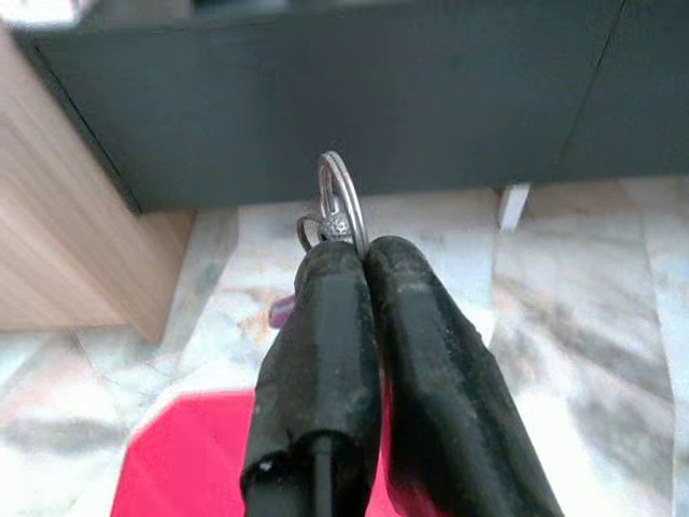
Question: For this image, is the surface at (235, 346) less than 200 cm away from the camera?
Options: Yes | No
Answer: Yes

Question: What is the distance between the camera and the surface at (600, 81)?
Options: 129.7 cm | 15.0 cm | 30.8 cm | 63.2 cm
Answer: 63.2 cm

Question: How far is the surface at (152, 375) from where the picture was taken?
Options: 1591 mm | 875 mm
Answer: 875 mm

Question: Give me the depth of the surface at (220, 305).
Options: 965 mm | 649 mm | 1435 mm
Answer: 965 mm

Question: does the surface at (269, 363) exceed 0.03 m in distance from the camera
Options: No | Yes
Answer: Yes

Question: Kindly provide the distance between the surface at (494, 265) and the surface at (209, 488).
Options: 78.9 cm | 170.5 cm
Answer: 78.9 cm

